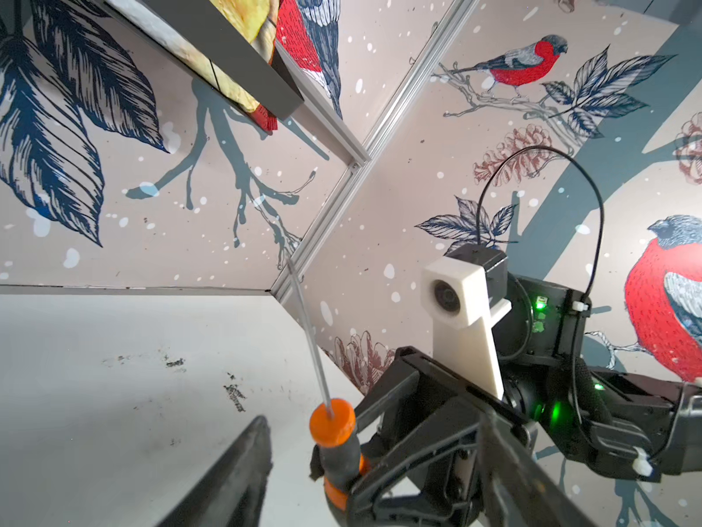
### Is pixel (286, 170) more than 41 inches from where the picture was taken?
no

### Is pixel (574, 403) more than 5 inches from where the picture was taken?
yes

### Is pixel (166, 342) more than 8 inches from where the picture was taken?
yes

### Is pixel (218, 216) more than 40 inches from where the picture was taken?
no

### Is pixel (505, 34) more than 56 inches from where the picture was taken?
no

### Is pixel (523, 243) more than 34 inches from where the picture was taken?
no

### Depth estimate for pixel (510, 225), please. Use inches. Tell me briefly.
Relative to the camera, pixel (510, 225) sits at a depth of 24.1 inches.

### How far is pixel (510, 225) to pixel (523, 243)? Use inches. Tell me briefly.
The distance from pixel (510, 225) to pixel (523, 243) is 1.8 inches.

